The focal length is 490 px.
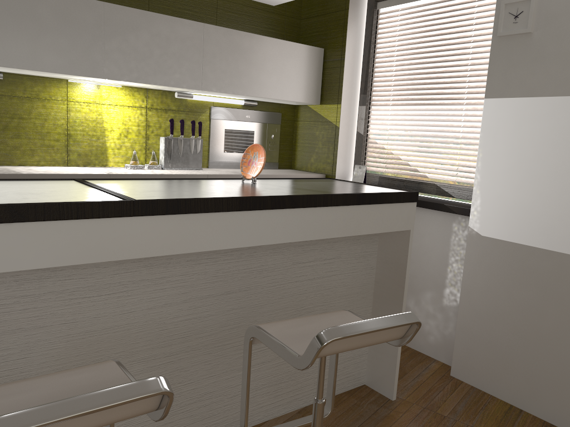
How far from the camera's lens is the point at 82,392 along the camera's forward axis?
1.17 m

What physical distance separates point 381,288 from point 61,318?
162cm

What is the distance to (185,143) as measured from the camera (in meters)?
3.48

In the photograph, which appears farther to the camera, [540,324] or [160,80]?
[160,80]

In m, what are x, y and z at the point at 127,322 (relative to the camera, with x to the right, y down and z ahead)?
(-0.60, 0.41, 1.87)

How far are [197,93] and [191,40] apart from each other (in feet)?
1.53

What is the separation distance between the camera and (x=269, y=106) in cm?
404

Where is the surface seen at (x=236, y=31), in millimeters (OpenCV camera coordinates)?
(-333, -1246, 3375)

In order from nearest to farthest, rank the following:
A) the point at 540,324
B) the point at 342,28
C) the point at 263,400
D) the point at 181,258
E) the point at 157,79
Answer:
the point at 181,258
the point at 263,400
the point at 540,324
the point at 157,79
the point at 342,28

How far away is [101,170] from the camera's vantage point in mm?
3033

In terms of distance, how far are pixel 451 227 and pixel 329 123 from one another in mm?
1335

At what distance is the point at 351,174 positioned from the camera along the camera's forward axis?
3.96 m

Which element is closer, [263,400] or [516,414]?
[263,400]

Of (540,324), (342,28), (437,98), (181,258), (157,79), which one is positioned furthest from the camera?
(342,28)

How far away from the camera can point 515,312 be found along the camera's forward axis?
104 inches

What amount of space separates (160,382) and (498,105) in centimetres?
236

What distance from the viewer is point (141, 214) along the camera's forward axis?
1614mm

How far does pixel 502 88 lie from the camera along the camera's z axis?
8.69 feet

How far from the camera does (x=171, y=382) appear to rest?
6.66ft

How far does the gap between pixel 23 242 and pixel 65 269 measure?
304 millimetres

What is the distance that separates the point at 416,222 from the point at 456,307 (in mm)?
598

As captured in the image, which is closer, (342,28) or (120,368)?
(120,368)

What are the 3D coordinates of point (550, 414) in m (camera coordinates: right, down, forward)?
(1.36, 1.03, 2.53)
